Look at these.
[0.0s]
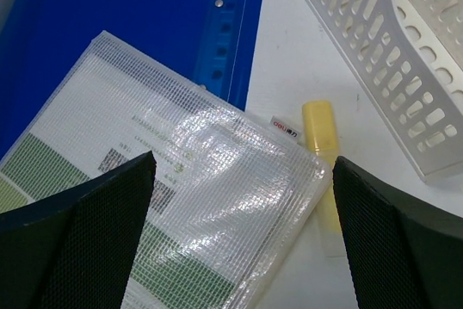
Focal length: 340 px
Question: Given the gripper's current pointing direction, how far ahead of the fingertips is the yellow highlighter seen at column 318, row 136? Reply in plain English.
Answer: 76mm.

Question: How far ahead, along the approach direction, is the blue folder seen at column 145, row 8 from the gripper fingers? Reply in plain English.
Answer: 198mm or so.

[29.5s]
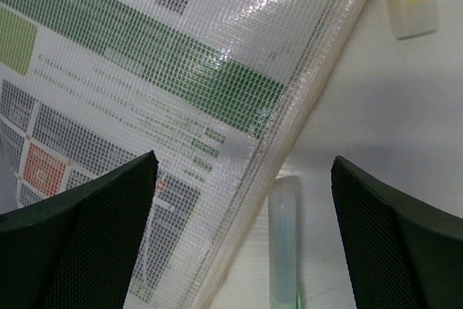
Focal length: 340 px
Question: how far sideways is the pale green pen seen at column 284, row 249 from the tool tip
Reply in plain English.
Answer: From here, 24mm to the right.

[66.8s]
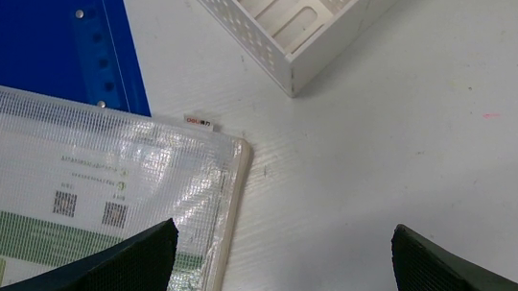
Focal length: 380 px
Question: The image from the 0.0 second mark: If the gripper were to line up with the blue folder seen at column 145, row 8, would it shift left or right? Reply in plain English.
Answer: Left, as far as I can tell.

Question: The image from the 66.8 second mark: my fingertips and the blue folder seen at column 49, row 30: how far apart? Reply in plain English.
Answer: That's about 329mm.

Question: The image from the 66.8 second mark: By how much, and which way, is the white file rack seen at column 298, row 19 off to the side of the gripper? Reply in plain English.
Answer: Probably 4mm to the right.

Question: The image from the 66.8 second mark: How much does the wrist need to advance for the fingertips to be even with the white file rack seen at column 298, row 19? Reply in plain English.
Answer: Around 257mm forward.

